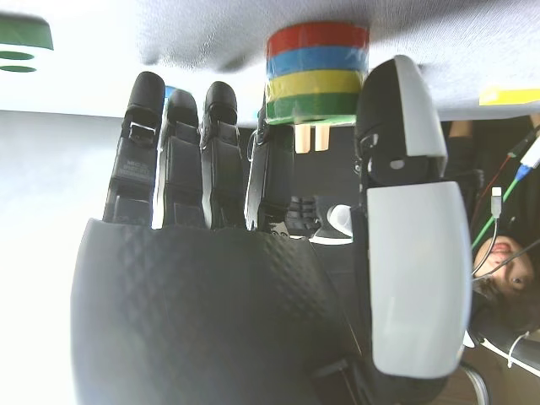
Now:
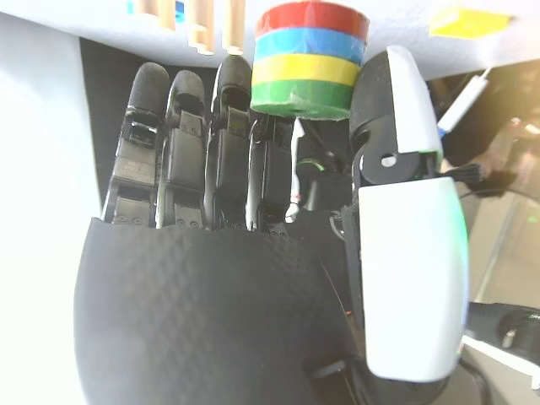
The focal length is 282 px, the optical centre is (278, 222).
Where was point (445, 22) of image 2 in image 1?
[486, 98]
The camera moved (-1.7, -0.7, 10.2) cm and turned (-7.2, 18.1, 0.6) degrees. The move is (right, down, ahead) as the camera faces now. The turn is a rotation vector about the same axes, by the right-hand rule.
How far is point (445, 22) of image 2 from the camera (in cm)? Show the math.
Match in image 1: (486, 98)
Lens distortion: too large to triangulate
Estimated depth: about 22.8 cm
